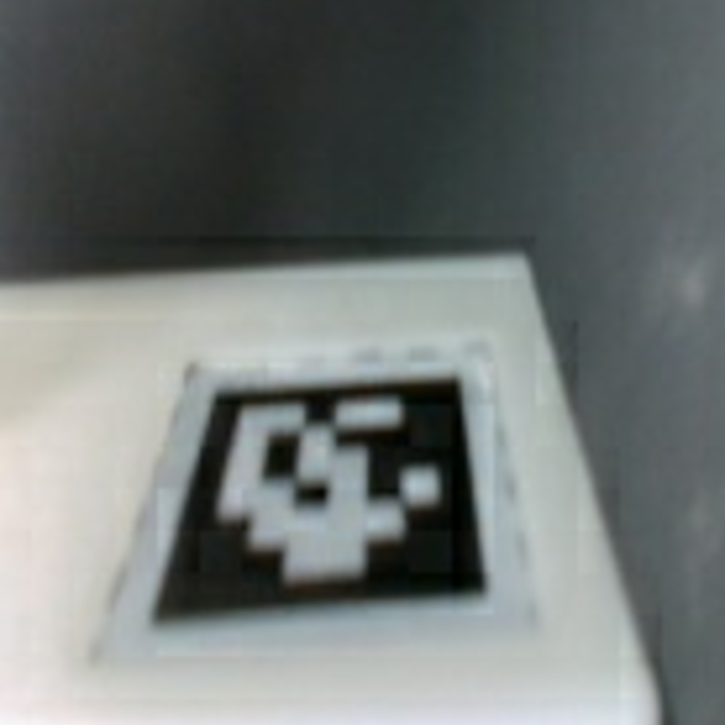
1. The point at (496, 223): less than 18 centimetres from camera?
yes
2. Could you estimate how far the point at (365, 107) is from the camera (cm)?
Its depth is about 13.1 centimetres.
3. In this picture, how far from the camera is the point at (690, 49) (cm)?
About 13.1 centimetres.
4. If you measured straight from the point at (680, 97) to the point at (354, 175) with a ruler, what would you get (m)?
Somewhere around 0.054 metres.
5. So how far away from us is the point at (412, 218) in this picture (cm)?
It's 13.5 centimetres away.
